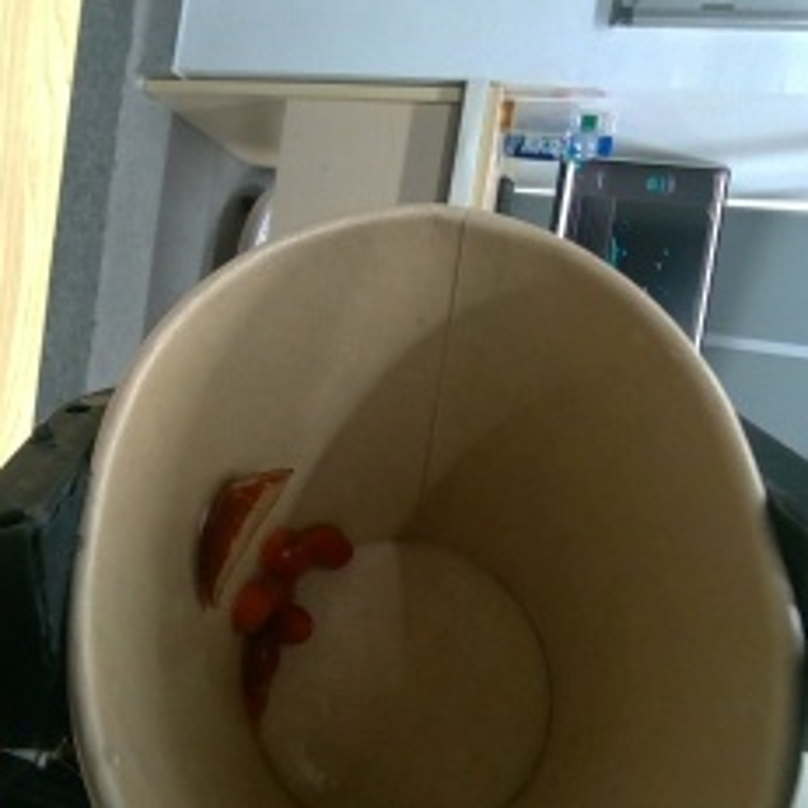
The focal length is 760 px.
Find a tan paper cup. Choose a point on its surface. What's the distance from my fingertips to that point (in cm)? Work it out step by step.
Where the fingertips would meet: pixel (376, 446), depth ≈ 11.2 cm
Tan paper cup: pixel (547, 659), depth ≈ 12.7 cm
Forward = object depth - fingertip depth = 12.7 - 11.2 = 1.5 cm
Right of the fingertips ≈ 3.0 cm
Down from the fingertips ≈ 3.7 cm
Distance = sqrt(forward^2 + right^2 + down^2) = sqrt(1.5^2 + 3.0^2 + 3.7^2) = 5.0 cm
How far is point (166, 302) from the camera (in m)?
1.80
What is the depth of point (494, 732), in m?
0.12
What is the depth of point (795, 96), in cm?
125.0
